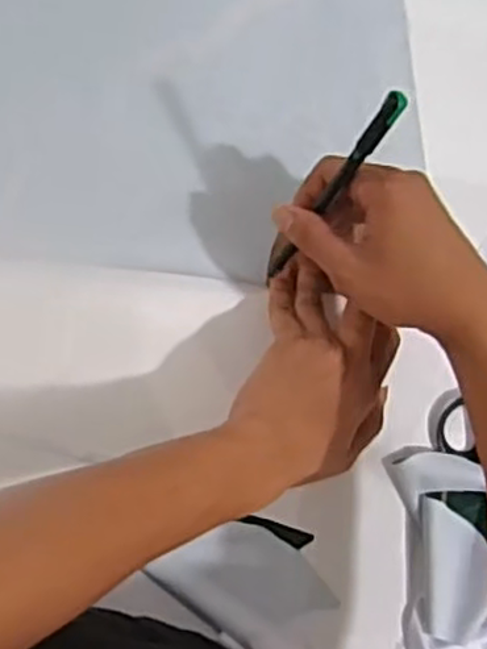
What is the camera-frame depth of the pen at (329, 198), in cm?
49.7
